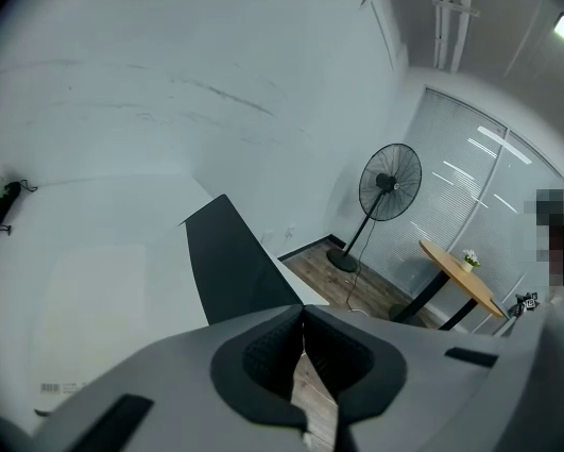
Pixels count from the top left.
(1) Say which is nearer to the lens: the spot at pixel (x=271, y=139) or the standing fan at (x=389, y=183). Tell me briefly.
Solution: The nearer one is the spot at pixel (x=271, y=139).
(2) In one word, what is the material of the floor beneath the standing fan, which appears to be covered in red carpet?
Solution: Wood
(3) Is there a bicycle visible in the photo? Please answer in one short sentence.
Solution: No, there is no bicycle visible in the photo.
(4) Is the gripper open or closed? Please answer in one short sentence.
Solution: The gripper appears to be closed, with its fingertips meeting.
